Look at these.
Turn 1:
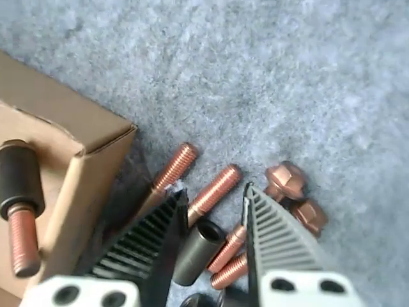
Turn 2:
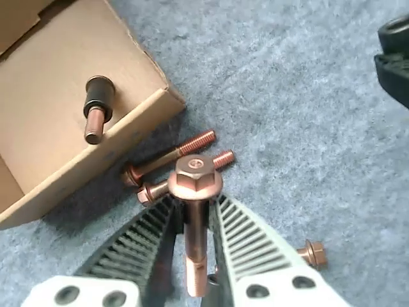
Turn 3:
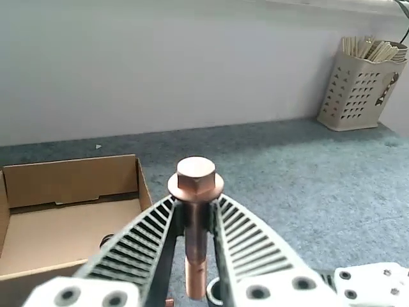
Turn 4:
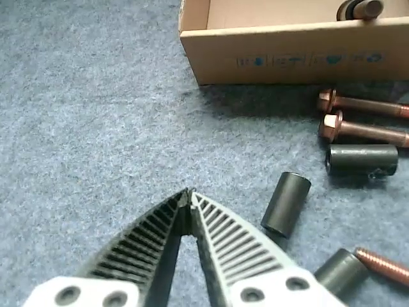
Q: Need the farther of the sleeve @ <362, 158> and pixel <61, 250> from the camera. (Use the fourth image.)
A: pixel <61, 250>
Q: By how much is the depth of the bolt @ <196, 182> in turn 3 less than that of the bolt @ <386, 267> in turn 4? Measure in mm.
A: 37
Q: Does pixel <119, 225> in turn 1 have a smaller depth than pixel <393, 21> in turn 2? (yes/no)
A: No
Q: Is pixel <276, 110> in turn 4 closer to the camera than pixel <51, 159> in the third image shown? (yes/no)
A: Yes
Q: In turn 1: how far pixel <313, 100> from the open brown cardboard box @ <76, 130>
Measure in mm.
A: 98
